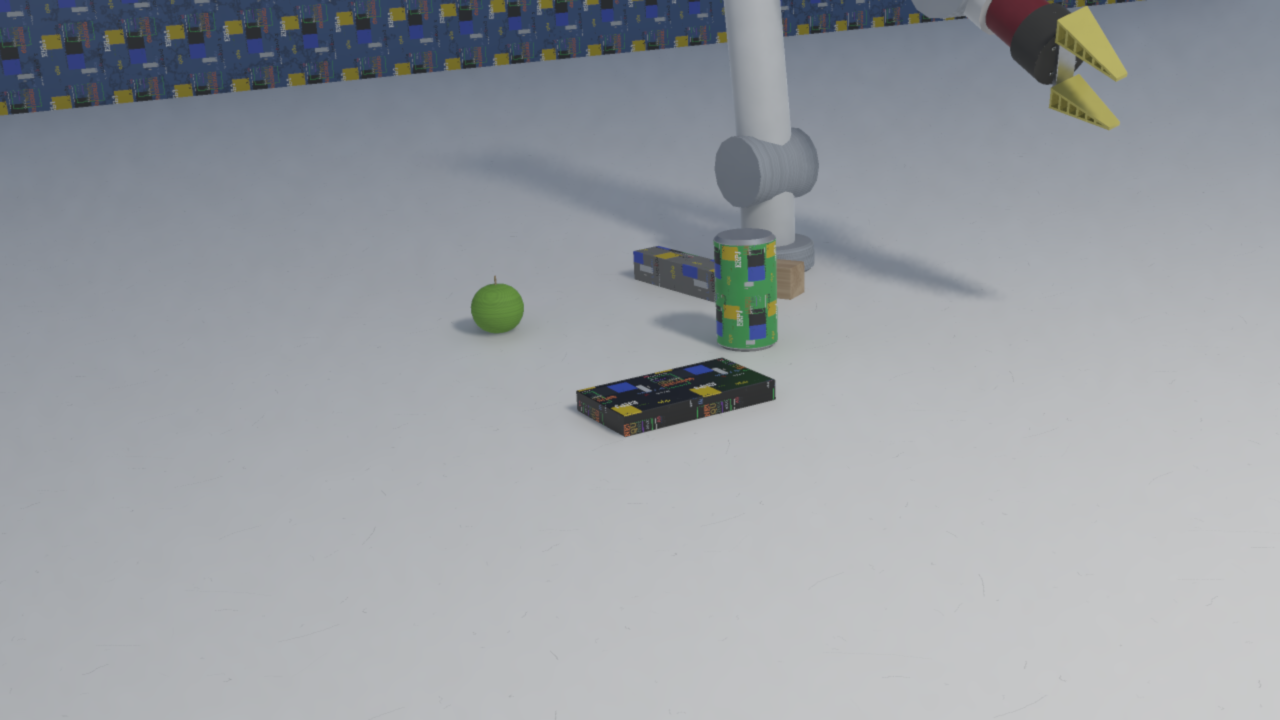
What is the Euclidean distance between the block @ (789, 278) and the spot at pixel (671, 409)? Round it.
0.4m.

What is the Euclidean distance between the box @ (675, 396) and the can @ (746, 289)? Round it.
0.2m.

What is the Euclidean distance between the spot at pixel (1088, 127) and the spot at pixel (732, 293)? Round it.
1.6m.

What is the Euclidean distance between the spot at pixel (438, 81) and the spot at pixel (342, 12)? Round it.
0.4m.

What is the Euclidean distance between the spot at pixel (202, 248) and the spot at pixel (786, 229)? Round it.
0.9m.

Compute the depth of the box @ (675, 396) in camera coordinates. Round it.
1.4m.

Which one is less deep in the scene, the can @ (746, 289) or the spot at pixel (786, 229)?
The can @ (746, 289).

